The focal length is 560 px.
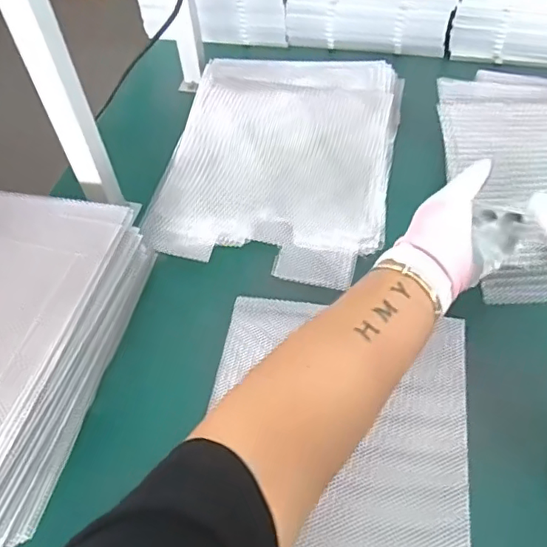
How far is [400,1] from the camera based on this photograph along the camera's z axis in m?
0.851

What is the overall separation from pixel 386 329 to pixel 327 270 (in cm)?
22.1

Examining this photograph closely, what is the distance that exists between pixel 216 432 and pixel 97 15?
5.557 ft

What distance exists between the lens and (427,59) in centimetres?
91.5

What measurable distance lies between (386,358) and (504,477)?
0.668 ft

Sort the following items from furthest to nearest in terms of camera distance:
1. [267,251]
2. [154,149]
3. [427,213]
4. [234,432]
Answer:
[154,149], [267,251], [427,213], [234,432]

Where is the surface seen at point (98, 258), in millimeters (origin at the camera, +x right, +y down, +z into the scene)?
(-173, -15, 559)

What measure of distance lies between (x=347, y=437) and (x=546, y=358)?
30.8 cm

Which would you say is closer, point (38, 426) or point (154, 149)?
point (38, 426)

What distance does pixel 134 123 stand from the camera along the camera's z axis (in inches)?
34.40

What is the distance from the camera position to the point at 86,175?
644 millimetres

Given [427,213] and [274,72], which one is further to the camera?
[274,72]

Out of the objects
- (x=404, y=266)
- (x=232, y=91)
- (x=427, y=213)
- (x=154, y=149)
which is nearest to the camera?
(x=404, y=266)

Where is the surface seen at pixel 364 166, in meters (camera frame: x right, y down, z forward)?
(0.112, -0.132, 0.695)

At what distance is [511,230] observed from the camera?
529 mm

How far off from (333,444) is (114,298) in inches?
11.88

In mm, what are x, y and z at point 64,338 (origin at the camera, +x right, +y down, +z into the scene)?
(-189, 59, 512)

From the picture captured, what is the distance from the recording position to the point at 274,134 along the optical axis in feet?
2.418

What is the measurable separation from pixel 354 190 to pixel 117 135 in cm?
39.8

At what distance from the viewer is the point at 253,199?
689 mm

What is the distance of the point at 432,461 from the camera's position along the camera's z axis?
20.37 inches

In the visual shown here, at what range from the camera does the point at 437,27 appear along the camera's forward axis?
86.6 centimetres
